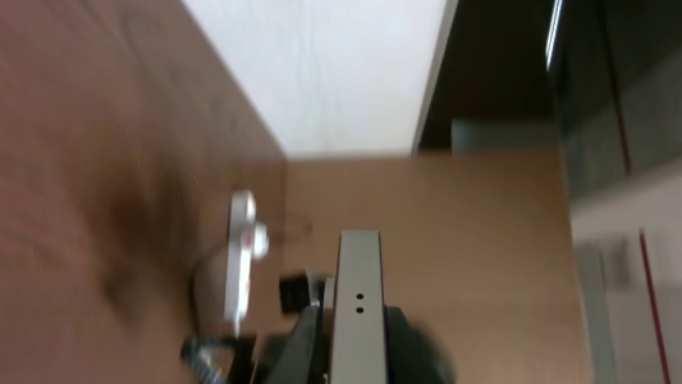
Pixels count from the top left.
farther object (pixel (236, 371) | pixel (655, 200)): pixel (655, 200)
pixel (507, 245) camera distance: 107 cm
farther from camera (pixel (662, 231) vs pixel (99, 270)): pixel (662, 231)
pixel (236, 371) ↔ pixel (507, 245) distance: 86 cm
